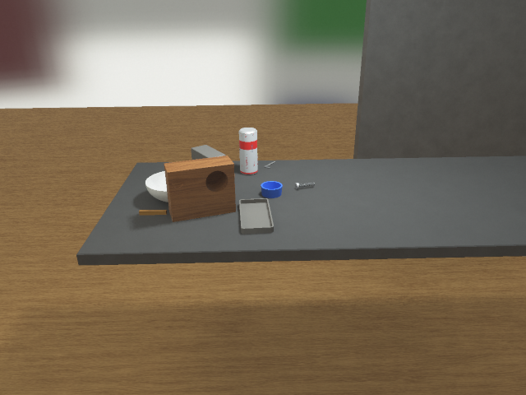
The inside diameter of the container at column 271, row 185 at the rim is 5 cm.
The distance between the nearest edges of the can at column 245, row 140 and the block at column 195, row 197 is 18 cm.
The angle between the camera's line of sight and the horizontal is 25 deg.
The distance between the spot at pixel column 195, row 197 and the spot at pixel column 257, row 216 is 16 cm.
